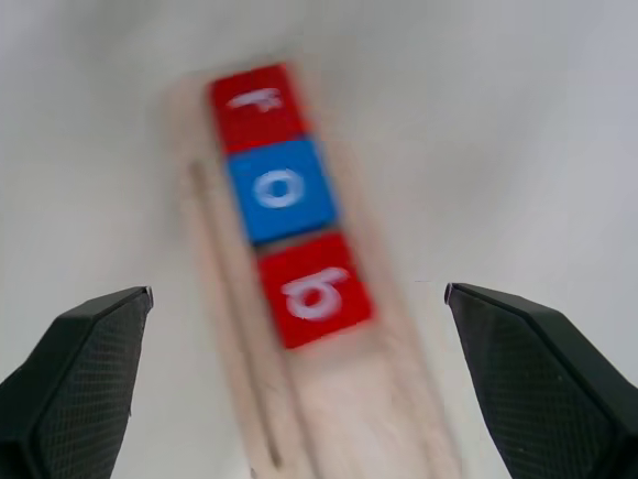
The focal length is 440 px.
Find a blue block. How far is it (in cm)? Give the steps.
Pixel: (284, 198)
Endpoints: (239, 202), (324, 177)
Size in the image = √((324 − 239)² + (202 − 177)²) = 89 px
Actual size ≈ 3.1 cm
Depth = focal length × actual size ÷ size in the image = 440 × 3.1 ÷ 89 = 15.3 cm
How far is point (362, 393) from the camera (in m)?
0.145
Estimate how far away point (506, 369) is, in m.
0.079
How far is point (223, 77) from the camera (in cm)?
17.6
